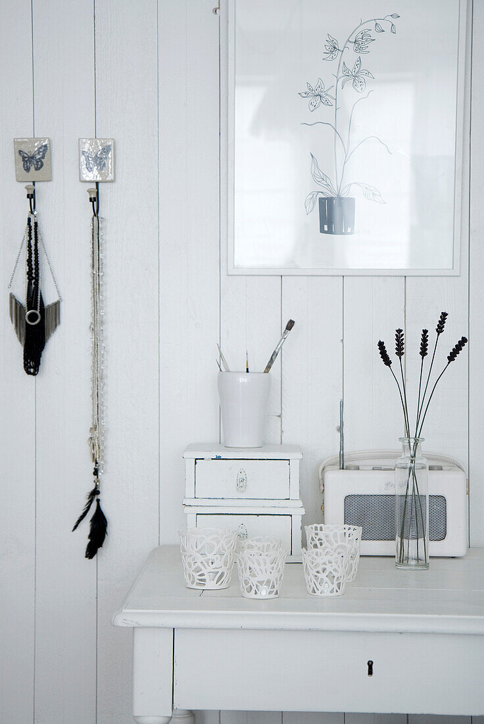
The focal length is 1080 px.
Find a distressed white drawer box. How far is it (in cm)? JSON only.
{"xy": [245, 491], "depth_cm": 188.0}
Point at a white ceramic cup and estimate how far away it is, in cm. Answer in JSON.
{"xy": [244, 407], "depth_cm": 192.1}
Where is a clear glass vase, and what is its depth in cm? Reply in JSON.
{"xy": [411, 507], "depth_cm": 181.3}
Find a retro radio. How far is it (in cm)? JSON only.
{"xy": [377, 501], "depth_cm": 189.0}
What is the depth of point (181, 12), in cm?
203.1
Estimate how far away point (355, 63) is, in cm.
199.7
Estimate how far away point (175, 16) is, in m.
2.031
